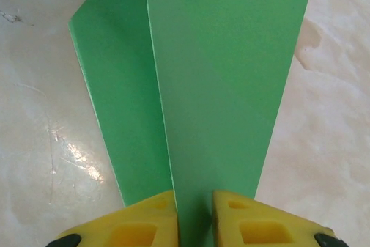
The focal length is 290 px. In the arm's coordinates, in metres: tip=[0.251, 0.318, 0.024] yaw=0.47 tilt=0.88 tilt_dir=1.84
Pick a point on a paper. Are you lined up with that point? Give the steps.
Paper: at (220, 63)
Spot straight below the gripper: (199, 204)
Error right in the picture ≈ 0.013 m
Error up in the picture ≈ 0.061 m
Picture right, in the arm's axes = (cos(yaw), sin(yaw)) = (cos(0.47), sin(0.47)) = (0.892, 0.453)
Picture up, in the arm's axes = (-sin(yaw), cos(yaw)) = (-0.453, 0.892)
Move = error right · picture right + error up · picture up = 0.013 · (0.892, 0.453) + 0.061 · (-0.453, 0.892) = (-0.016, 0.060) m
Goal = tip + move = (0.251, 0.318) + (-0.016, 0.060) = (0.235, 0.378) m
Length of the move = √((-0.016)² + 0.060²) = 0.062 m
Lined up (within 0.02 m)? 0.062 ≥ 0.02, so no
